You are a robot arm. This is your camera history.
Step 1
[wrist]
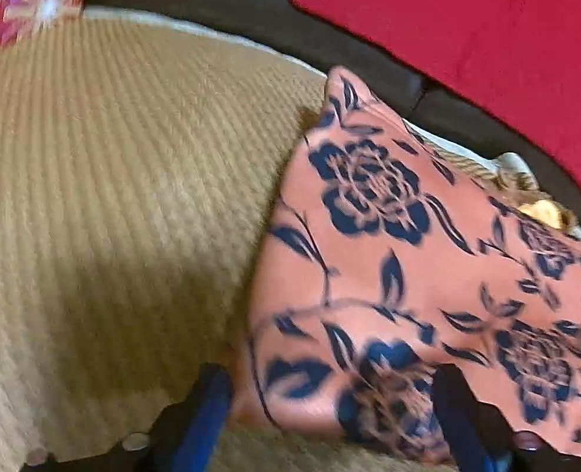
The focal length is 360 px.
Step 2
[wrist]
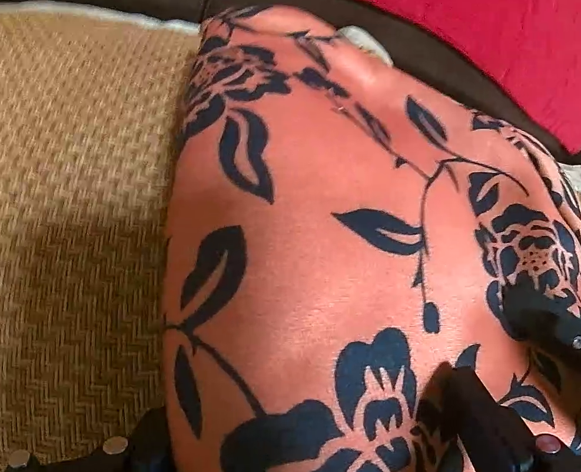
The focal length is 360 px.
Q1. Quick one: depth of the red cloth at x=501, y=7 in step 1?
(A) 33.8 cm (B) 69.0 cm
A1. A

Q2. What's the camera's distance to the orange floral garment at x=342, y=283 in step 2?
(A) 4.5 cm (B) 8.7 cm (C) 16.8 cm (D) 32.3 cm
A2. B

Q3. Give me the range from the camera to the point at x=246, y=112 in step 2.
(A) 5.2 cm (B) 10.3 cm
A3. B

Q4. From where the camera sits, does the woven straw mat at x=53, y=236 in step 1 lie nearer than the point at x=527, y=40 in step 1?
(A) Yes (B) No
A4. A

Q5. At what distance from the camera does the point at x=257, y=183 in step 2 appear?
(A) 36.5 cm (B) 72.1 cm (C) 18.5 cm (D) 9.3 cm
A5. D

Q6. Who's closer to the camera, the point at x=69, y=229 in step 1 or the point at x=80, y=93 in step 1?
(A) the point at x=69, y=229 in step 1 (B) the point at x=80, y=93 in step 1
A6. A

